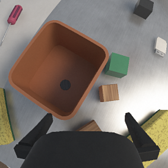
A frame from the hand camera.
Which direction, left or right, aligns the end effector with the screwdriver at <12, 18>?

left

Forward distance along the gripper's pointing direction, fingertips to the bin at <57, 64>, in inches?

4.4in

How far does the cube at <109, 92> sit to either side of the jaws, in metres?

right by 0.030m

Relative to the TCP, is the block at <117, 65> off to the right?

yep

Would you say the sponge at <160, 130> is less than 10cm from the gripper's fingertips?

nope

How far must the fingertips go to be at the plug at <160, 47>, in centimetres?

23.3cm

